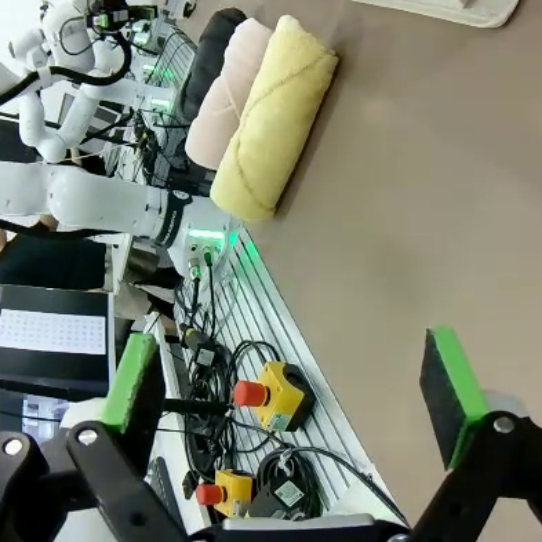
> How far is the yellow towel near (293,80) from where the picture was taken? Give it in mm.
I'd say 504 millimetres.
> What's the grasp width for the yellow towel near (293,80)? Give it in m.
I'd say 0.076 metres.
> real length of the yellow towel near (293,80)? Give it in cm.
About 21.8 centimetres, I think.
